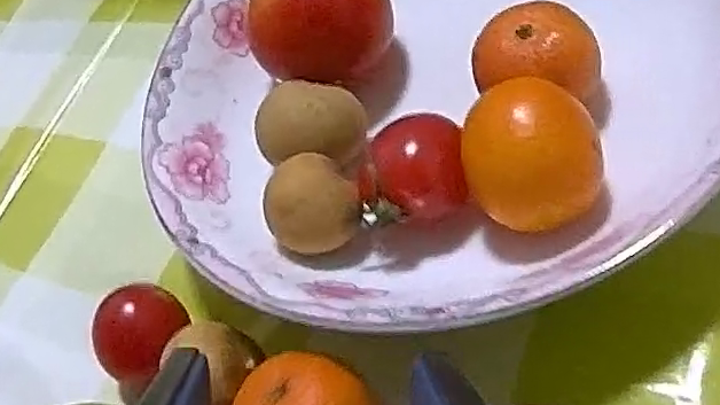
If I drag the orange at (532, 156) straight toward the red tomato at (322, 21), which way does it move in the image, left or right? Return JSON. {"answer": "left"}
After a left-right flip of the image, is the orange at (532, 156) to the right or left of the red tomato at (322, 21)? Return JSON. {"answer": "left"}
